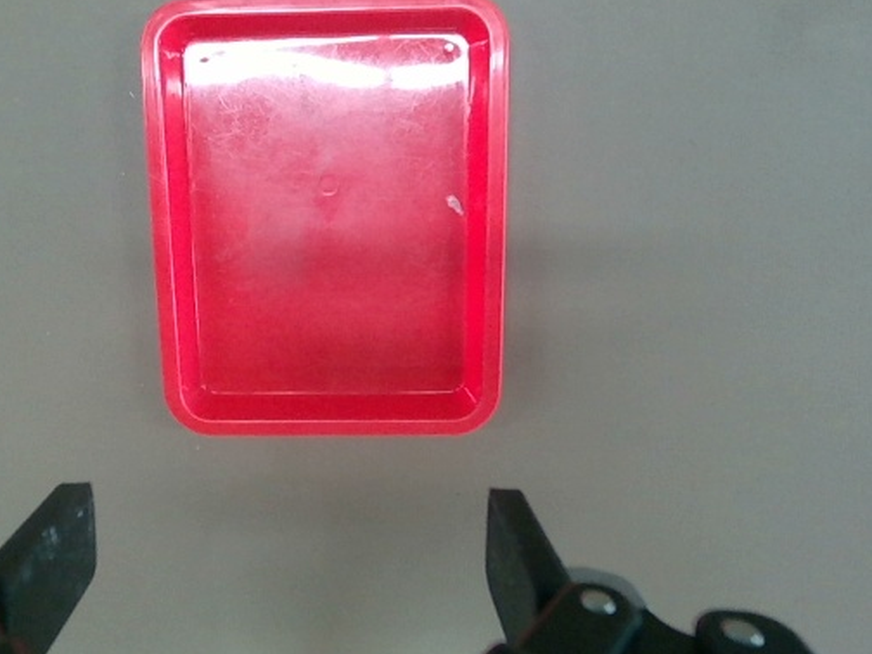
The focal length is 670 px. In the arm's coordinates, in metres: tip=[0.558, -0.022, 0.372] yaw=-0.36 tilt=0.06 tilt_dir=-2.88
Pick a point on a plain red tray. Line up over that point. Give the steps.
Plain red tray: at (327, 127)
Where the gripper would land: (346, 263)
Gap right in the picture ≈ -0.012 m
Gap up in the picture ≈ 0.106 m
Picture right, in the arm's axes = (cos(yaw), sin(yaw)) = (cos(-0.36), sin(-0.36)) = (0.936, -0.352)
Picture up, in the arm's axes = (-sin(yaw), cos(yaw)) = (0.352, 0.936)
Move = gap right × picture right + gap up × picture up = -0.012 × (0.936, -0.352) + 0.106 × (0.352, 0.936) = (0.026, 0.103) m
New position = tip + move = (0.558, -0.022) + (0.026, 0.103) = (0.584, 0.081) m
Length of the move = √(0.026² + 0.103²) = 0.106 m
Already lined up (within 0.02 m)? 0.106 ≥ 0.02, so no
